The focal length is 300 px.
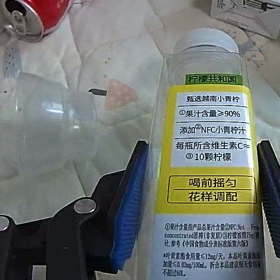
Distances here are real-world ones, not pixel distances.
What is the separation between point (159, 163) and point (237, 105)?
1.54 inches

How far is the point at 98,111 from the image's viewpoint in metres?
0.220

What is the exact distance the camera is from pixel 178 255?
0.090m

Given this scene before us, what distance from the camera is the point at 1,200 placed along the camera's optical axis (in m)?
0.197

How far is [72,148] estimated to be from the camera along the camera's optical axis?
0.209 metres

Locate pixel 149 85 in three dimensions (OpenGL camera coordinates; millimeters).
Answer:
(7, 41, -225)

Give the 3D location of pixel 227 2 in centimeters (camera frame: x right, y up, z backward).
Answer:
(7.2, 11.5, -22.3)

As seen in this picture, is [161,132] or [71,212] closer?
[71,212]

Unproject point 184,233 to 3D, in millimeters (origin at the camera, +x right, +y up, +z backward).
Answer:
(13, -31, -94)

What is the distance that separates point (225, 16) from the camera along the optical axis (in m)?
0.240

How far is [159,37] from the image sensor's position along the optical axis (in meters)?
0.245

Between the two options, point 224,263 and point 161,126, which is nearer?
point 224,263

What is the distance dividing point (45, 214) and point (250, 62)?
0.196m

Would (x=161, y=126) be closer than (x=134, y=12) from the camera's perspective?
Yes

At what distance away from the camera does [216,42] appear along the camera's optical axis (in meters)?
0.144

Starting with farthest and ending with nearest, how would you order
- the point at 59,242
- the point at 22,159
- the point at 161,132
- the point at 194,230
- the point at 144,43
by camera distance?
the point at 144,43 > the point at 22,159 > the point at 161,132 > the point at 194,230 > the point at 59,242

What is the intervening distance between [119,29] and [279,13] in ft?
0.459

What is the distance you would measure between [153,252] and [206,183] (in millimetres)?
30

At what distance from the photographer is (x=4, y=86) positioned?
9.36 inches

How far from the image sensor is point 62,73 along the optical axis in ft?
0.779

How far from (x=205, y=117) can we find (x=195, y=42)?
0.176 ft

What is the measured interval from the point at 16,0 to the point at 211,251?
221mm

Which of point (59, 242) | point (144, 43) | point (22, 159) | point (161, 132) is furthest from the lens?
point (144, 43)
